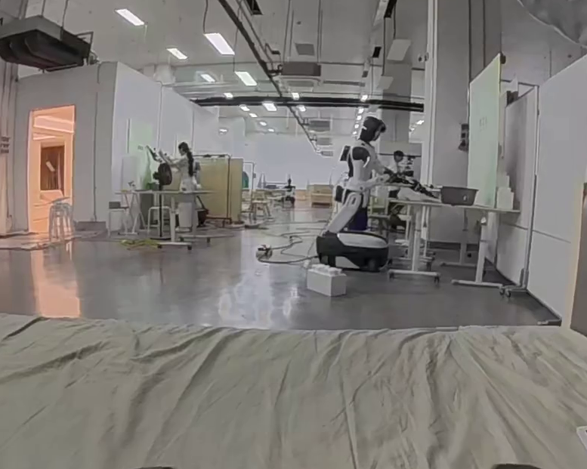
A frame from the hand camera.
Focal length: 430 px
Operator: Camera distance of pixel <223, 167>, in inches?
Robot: ~277.8 in
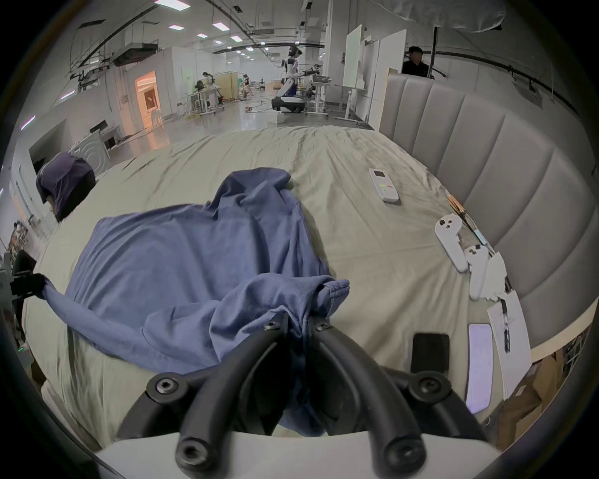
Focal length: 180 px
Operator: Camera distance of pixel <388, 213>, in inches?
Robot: ~13.6 in
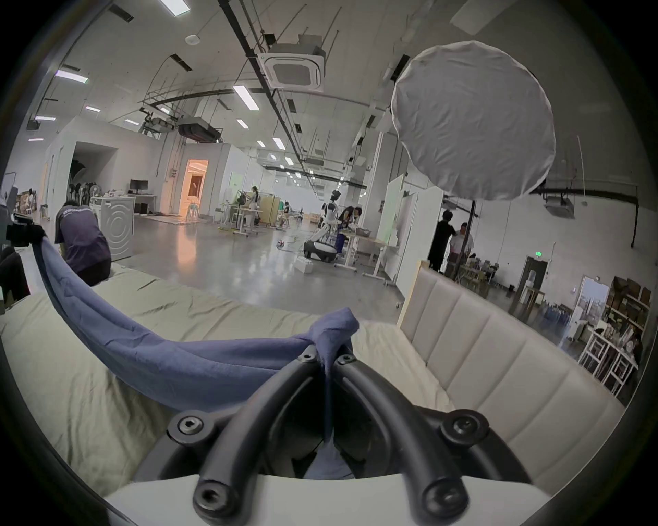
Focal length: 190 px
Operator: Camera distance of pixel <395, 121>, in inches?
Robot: ~31.8 in
